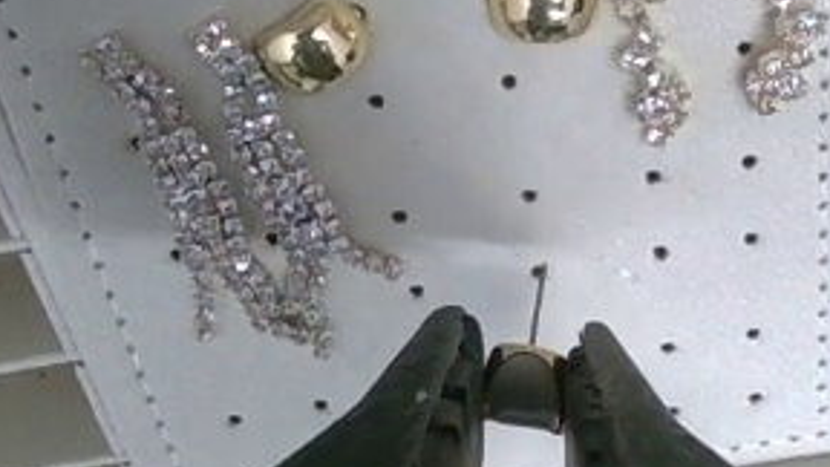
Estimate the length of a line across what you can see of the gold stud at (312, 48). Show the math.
Real size ≈ 1.3 cm
Edges: (273, 77), (364, 12)
Apparent size = √((364 - 273)² + (77 - 12)²) = 112 px
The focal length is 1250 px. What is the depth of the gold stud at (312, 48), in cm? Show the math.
Depth = focal length × real size / apparent size = 1250 × 1.3 / 112 = 14.5 cm
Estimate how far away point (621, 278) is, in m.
0.167
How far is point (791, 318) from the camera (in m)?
0.173
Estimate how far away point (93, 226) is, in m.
0.153
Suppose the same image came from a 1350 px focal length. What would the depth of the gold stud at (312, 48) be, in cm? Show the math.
Depth = focal length × real size / apparent size = 1350 × 1.3 / 112 = 15.7 cm
